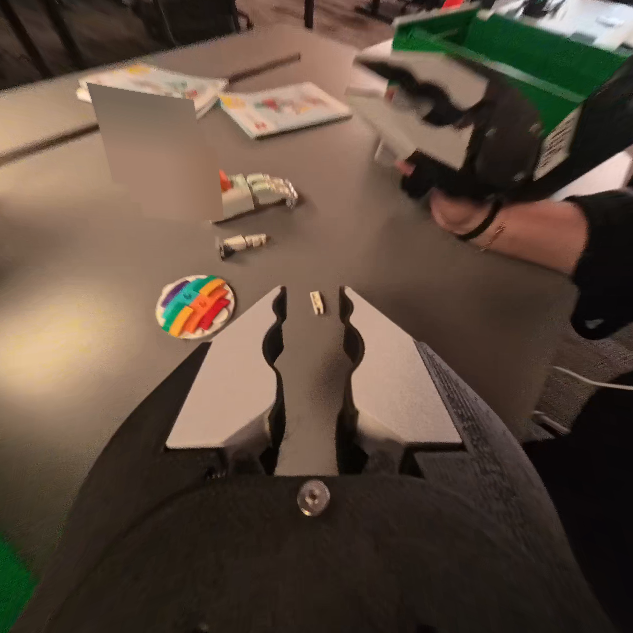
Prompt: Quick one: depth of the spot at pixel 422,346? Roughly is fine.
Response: 9 cm

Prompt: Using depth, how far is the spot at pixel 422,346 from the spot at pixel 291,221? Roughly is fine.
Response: 24 cm

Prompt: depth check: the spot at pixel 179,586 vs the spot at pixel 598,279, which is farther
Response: the spot at pixel 598,279

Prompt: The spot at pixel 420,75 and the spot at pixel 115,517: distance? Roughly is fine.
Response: 28 cm

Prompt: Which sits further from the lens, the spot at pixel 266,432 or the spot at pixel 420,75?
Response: the spot at pixel 420,75

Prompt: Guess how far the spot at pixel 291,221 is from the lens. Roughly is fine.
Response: 30 cm

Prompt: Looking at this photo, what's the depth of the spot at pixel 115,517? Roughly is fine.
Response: 5 cm

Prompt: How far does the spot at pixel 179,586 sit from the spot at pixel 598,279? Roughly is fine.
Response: 38 cm

